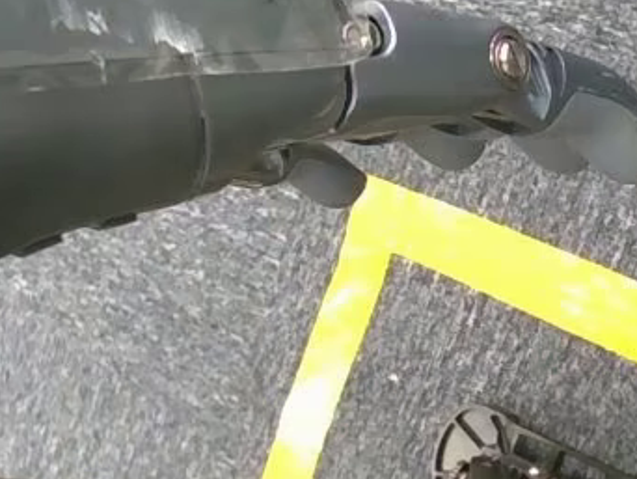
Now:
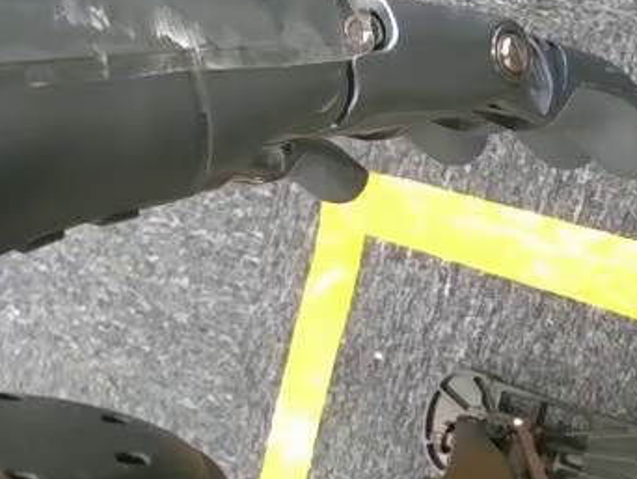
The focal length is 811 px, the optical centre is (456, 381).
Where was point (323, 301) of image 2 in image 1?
[341, 314]
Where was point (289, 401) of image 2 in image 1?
[295, 410]
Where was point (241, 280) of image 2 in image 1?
[258, 281]
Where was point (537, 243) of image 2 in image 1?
[570, 284]
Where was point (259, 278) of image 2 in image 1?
[278, 282]
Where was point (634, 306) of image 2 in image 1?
out of view
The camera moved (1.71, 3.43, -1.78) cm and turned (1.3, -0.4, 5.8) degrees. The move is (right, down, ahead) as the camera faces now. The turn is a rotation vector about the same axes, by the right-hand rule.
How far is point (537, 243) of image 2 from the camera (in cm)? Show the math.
In image 1: (570, 284)
Lens distortion: small
Without the rotation = (570, 284) rotated by (-1.3, 0.4, -5.8) degrees = (566, 291)
Disparity in y = 291 - 243 = 48 px
Pixels from centre = 291 - 381 = -90 px
Depth = (focal length * move down - pixels from centre * move ahead) / disparity = (811 * 3.43 - (-90) * (-1.78)) / 48 = (2781.73 - 160.2) / 48 = 2621.53 / 48 = 54.6 cm
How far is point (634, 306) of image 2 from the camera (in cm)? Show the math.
In image 1: out of view, so can't triangulate
Depth: about 51.2 cm
